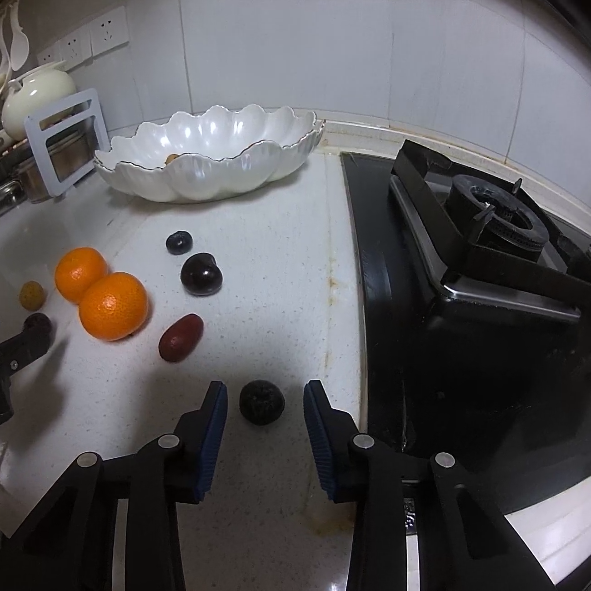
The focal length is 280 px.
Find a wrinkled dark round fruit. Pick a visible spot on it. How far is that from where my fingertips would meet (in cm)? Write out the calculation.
Where the fingertips would meet: at (267, 389), depth: about 12.9 cm
Wrinkled dark round fruit: at (262, 403), depth: about 12.5 cm
Ahead = object depth - fingertip depth = 12.5 - 12.9 = -0.4 cm
Right of the fingertips: about -0.2 cm
Down from the fingertips: about 0.6 cm
Distance = sqrt(ahead^2 + right^2 + down^2) = sqrt((-0.4)^2 + (-0.2)^2 + 0.6^2) = 0.7 cm
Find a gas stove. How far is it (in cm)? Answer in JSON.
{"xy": [494, 314], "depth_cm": 16.0}
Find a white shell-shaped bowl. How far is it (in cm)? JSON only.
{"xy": [239, 157], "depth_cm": 20.1}
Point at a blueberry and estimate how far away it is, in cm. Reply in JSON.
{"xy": [178, 242], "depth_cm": 21.3}
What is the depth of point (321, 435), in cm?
8.3
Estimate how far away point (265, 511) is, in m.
0.10
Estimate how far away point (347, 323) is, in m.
0.17
